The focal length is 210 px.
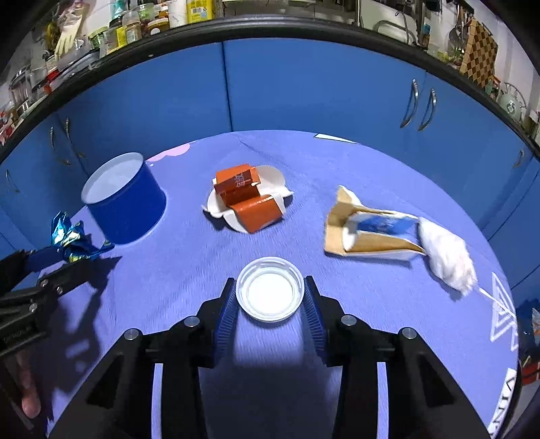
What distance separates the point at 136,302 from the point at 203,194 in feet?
0.39

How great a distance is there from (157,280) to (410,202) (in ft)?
0.85

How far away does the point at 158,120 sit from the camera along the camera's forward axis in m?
0.29

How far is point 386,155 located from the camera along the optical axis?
249 mm

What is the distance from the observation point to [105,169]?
0.15 meters

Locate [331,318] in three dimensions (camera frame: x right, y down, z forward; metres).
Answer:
(0.026, 0.037, 0.079)

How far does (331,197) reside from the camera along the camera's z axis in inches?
7.63

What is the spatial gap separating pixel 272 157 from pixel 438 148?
45.7 cm

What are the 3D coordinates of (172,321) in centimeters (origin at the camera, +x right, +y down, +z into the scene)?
(-6.7, 6.3, 12.1)

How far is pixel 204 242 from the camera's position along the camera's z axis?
0.529ft

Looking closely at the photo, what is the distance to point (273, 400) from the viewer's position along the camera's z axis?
0.09 metres

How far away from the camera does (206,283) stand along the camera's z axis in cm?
14.0

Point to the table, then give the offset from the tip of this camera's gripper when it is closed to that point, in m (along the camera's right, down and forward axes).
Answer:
(337,162), offset (0.081, -0.118, 0.101)

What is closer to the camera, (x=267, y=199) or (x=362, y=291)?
(x=362, y=291)

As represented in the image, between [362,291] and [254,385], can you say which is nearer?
[254,385]

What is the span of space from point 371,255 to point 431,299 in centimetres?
7.0

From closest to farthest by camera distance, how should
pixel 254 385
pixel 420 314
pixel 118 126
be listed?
pixel 254 385, pixel 420 314, pixel 118 126

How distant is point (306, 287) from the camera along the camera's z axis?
0.11 meters
